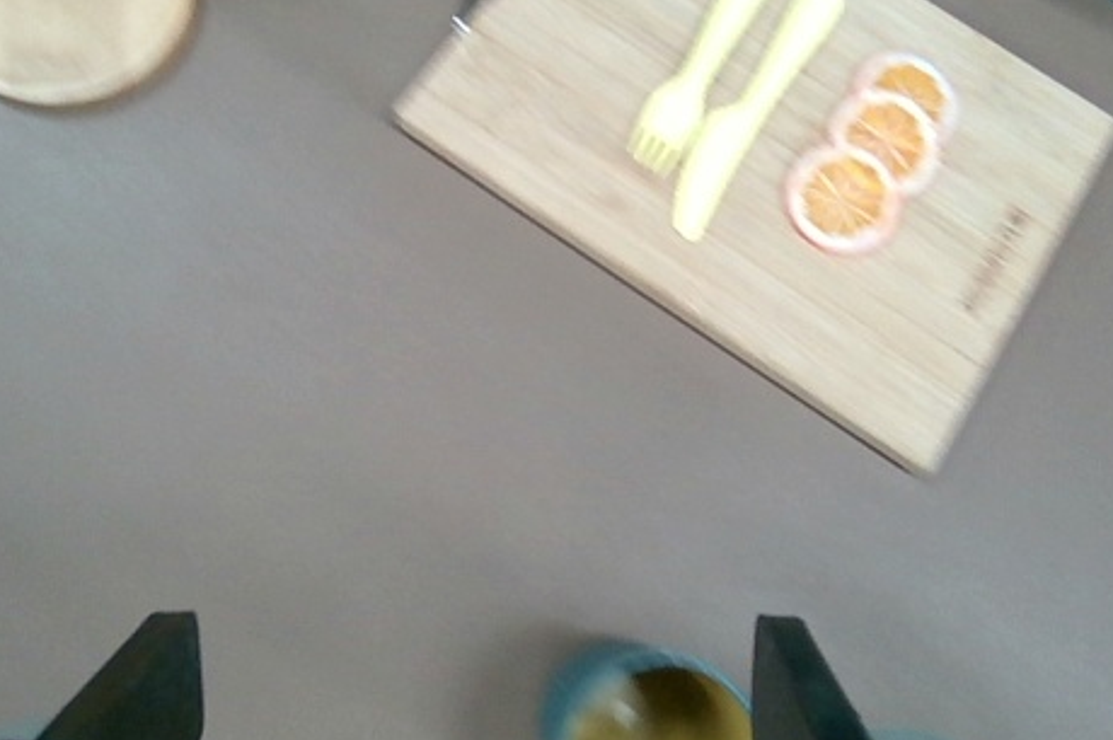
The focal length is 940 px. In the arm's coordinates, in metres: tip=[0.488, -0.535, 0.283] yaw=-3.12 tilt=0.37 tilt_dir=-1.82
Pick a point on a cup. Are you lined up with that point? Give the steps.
Cup: pixel (649, 729)
Going straight down, the gripper lands at: (456, 609)
Error right in the picture ≈ 0.089 m
Error up in the picture ≈ -0.055 m
Picture right, in the arm's axes = (cos(yaw), sin(yaw)) = (cos(-3.12), sin(-3.12)) = (-1.000, -0.022)
Picture up, in the arm's axes = (-sin(yaw), cos(yaw)) = (0.022, -1.000)
Move = error right × picture right + error up × picture up = 0.089 × (-1.000, -0.022) + (-0.055) × (0.022, -1.000) = (-0.090, 0.053) m
Goal = tip + move = (0.488, -0.535) + (-0.090, 0.053) = (0.398, -0.482) m
Length of the move = √((-0.090)² + 0.053²) = 0.104 m
Lined up (within 0.02 m)? 0.104 ≥ 0.02, so no
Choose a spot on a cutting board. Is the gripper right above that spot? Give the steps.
Cutting board: pixel (891, 334)
Going straight down, the gripper lands at: (456, 609)
Error right in the picture ≈ 0.223 m
Error up in the picture ≈ 0.130 m
Picture right, in the arm's axes = (cos(yaw), sin(yaw)) = (cos(-3.12), sin(-3.12)) = (-1.000, -0.022)
Picture up, in the arm's axes = (-sin(yaw), cos(yaw)) = (0.022, -1.000)
Move = error right × picture right + error up × picture up = 0.223 × (-1.000, -0.022) + 0.130 × (0.022, -1.000) = (-0.220, -0.135) m
Goal = tip + move = (0.488, -0.535) + (-0.220, -0.135) = (0.268, -0.670) m
Length of the move = √((-0.220)² + (-0.135)²) = 0.258 m
Lined up (within 0.02 m)? 0.258 ≥ 0.02, so no
